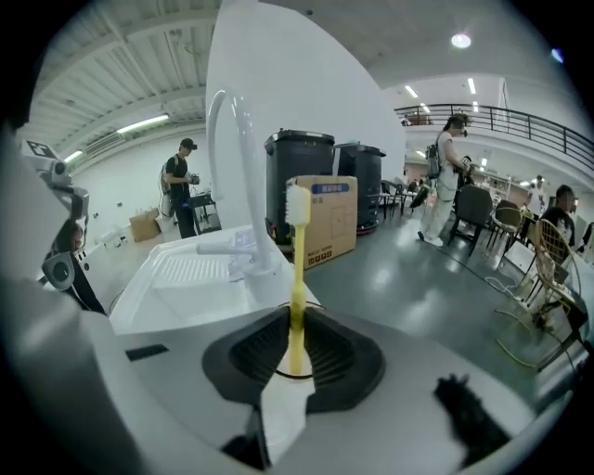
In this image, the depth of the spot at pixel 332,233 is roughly 4 feet.
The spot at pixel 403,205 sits 9 feet from the camera.
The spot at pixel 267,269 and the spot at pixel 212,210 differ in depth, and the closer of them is the spot at pixel 267,269.
